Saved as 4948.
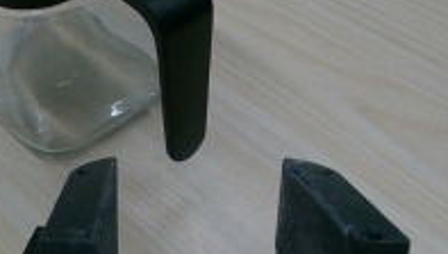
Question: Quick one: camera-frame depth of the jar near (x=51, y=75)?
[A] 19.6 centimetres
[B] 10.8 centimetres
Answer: A

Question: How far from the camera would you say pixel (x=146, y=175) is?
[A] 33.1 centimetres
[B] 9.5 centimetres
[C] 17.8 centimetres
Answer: C

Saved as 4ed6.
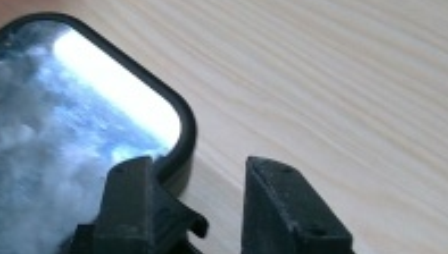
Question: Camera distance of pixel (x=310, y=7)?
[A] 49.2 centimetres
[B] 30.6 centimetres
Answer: B

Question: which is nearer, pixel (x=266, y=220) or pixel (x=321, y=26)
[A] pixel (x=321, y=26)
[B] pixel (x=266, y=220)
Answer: B

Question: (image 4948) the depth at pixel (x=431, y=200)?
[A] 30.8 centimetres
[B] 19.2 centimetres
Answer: B

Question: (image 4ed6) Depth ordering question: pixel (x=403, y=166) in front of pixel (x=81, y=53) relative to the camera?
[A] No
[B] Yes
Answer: A

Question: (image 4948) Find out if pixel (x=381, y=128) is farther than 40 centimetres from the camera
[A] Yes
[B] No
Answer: B

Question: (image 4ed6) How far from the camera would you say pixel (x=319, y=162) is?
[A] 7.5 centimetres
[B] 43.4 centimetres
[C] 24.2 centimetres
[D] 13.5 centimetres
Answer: C

